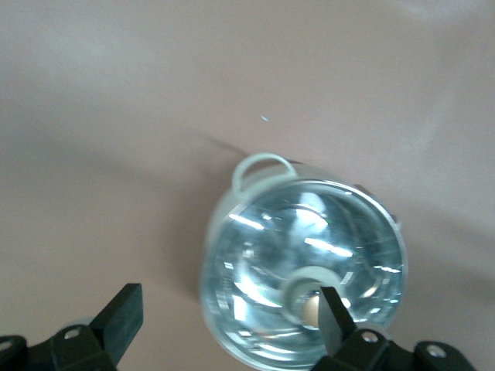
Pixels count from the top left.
> Is there a knob in view? Reply YES or NO.
YES
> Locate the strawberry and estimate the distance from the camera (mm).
not in this picture
